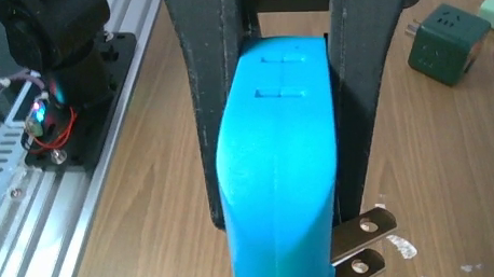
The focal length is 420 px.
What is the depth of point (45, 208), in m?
0.387
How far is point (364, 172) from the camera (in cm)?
8.0
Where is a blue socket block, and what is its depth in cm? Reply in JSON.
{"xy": [278, 171], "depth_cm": 5.6}
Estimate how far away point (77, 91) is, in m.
0.421
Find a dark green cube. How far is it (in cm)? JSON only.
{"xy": [446, 40], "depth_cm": 41.7}
